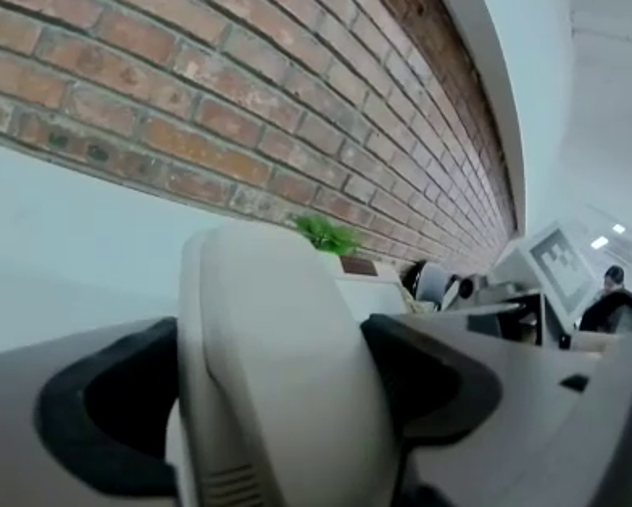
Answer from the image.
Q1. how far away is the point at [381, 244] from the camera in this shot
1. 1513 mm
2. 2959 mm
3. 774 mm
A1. 3

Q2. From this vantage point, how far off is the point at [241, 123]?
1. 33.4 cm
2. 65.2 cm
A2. 1

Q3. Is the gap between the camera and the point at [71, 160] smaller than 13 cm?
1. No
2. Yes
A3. 1

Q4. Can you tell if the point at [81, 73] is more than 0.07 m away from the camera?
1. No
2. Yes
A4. 2

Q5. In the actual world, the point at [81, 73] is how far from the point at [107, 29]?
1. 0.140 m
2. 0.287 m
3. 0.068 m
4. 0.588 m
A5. 3

